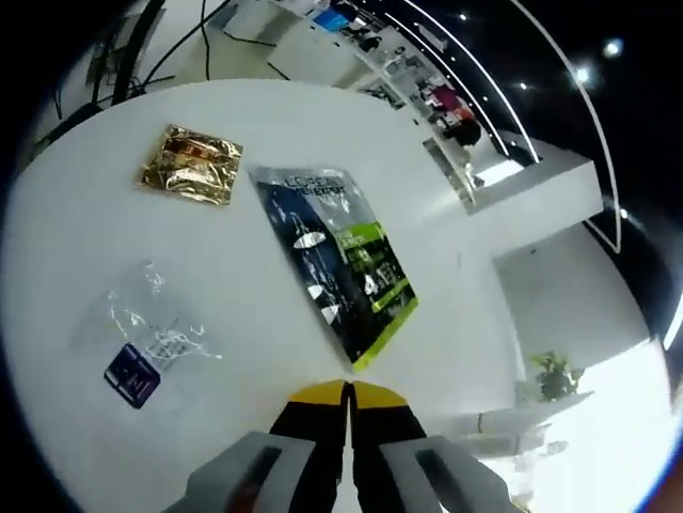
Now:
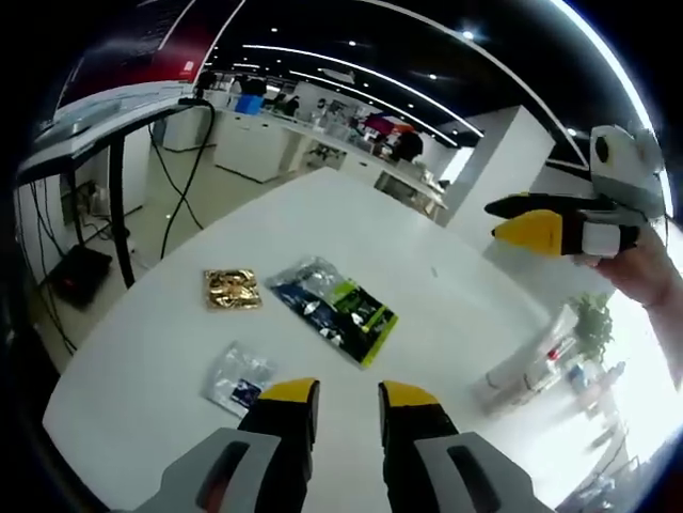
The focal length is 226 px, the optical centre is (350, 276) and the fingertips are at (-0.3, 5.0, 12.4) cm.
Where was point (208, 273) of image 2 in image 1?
[174, 130]
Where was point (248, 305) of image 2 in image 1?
[205, 197]
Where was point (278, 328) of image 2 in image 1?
[242, 256]
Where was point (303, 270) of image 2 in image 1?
[319, 180]
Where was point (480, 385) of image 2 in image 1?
[469, 422]
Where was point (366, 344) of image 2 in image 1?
[369, 333]
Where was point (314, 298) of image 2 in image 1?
[319, 227]
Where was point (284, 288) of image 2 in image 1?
[279, 191]
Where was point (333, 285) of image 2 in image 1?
[353, 221]
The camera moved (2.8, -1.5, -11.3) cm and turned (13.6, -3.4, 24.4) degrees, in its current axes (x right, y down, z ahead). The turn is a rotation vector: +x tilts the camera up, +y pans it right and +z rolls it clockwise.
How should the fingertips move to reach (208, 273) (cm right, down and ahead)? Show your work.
Match in image 1: (174, 130)
Lens distortion: too large to triangulate
Depth by eye ~ 22.9 cm
Right of the camera ~ -16.8 cm
Down from the camera ~ -0.4 cm
Offset = (right, down, depth) - fingertips = (-16.8, -0.4, 22.9) - (-0.3, 5.0, 12.4) = (-16.5, -5.4, 10.5) cm
Is that point where the fingertips would close? no
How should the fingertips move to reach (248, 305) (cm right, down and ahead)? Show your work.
Match in image 1: (205, 197)
Lens distortion: too large to triangulate
Depth by eye ~ 22.7 cm
Right of the camera ~ -11.2 cm
Down from the camera ~ 3.1 cm
Offset = (right, down, depth) - fingertips = (-11.2, 3.1, 22.7) - (-0.3, 5.0, 12.4) = (-10.9, -1.9, 10.3) cm
Is that point where the fingertips would close? no
